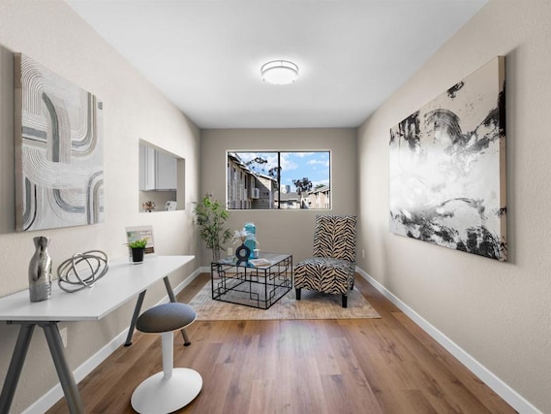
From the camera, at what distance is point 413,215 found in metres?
2.81

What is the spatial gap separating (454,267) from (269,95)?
8.68 ft

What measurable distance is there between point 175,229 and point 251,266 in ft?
4.14

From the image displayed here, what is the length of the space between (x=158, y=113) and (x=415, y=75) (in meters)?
2.77

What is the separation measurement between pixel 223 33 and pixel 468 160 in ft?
6.62

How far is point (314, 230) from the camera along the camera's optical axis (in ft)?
16.5

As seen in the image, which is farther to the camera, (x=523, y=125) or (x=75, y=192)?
(x=75, y=192)

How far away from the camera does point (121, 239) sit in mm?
2556

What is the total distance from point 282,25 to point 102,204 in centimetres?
189

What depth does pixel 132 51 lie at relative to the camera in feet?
8.17

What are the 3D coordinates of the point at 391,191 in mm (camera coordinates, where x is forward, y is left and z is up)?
(3384, -1372, 182)

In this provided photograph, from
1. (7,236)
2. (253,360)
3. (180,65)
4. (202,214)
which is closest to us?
(7,236)

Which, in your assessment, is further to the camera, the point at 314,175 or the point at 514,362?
the point at 314,175

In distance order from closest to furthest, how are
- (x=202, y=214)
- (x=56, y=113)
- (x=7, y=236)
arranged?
(x=7, y=236) < (x=56, y=113) < (x=202, y=214)

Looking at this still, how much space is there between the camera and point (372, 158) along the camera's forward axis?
4.17 metres

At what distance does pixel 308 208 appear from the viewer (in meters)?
5.13

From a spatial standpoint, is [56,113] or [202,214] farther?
[202,214]

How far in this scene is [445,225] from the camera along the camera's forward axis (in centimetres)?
225

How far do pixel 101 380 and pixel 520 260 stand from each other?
9.10ft

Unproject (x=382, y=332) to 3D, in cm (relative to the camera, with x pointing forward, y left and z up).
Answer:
(267, -100, -116)

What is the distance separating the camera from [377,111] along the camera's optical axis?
3.96m

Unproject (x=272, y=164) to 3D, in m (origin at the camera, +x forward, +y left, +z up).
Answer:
(5.17, 0.05, 0.76)

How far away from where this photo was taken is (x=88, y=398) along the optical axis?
182cm
